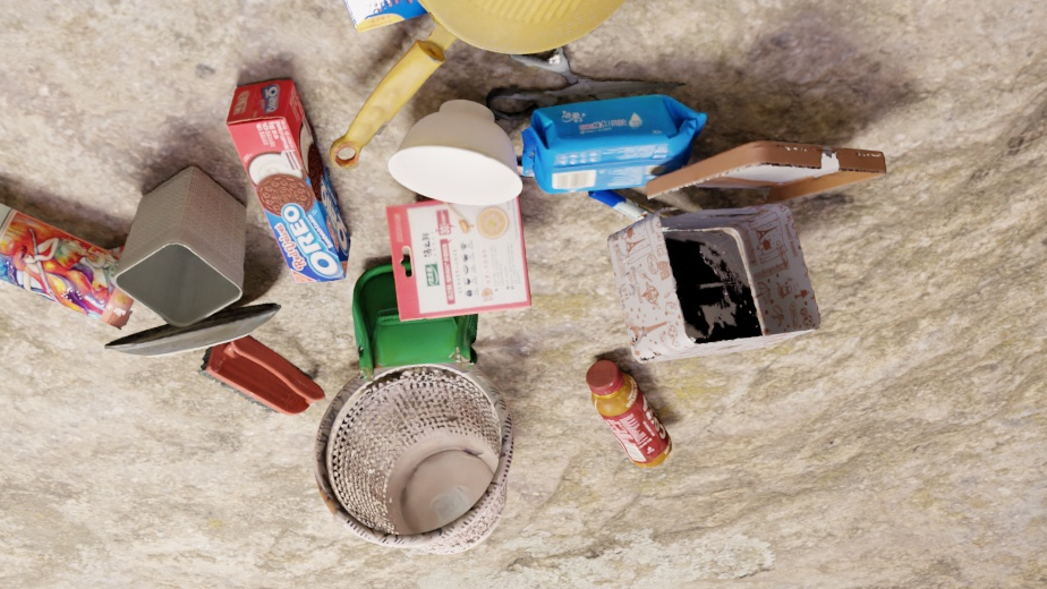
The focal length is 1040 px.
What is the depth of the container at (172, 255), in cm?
97.7
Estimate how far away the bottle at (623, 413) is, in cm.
123.5
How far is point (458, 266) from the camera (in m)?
0.977
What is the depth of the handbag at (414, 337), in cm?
106.2
